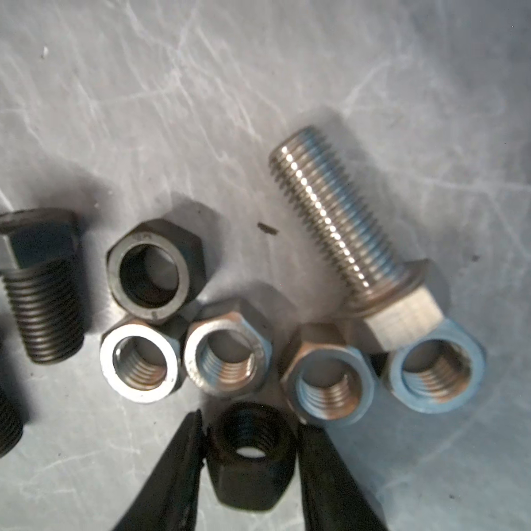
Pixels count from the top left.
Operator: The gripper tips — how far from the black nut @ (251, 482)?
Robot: 1.7 centimetres
